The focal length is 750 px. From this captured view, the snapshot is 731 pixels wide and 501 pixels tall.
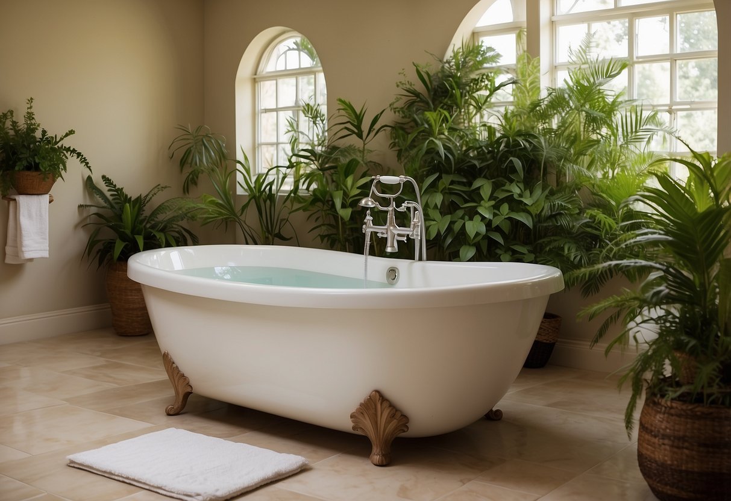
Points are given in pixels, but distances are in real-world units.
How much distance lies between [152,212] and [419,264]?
2.56 meters

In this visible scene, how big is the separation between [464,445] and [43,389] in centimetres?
216

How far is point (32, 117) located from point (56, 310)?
4.27 ft

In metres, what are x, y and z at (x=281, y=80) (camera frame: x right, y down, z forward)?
(-0.64, -1.30, 5.75)

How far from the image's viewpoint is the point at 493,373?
108 inches

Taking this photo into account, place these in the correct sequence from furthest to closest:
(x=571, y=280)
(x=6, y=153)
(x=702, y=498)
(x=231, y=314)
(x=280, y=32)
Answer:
1. (x=280, y=32)
2. (x=6, y=153)
3. (x=571, y=280)
4. (x=231, y=314)
5. (x=702, y=498)

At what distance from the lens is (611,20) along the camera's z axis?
424 centimetres

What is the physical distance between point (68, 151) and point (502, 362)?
3326mm

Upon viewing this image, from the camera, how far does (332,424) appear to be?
9.40 feet

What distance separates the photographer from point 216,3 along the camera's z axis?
19.2 feet

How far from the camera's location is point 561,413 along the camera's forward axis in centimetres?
337

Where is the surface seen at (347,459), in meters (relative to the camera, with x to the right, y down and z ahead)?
(-0.07, 0.78, 2.79)

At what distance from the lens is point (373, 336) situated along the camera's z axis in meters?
2.62

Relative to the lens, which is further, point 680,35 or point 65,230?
point 65,230

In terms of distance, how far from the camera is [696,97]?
3.98 m

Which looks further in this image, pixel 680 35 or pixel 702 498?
pixel 680 35

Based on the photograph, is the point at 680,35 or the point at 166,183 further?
the point at 166,183

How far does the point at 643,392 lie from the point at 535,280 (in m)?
1.36

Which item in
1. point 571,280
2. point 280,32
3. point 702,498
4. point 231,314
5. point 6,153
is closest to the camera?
point 702,498

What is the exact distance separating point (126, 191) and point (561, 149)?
10.2 feet

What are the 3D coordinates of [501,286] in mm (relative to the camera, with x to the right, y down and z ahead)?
(467, 126, 2594)

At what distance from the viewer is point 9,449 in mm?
2893

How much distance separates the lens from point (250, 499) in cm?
244
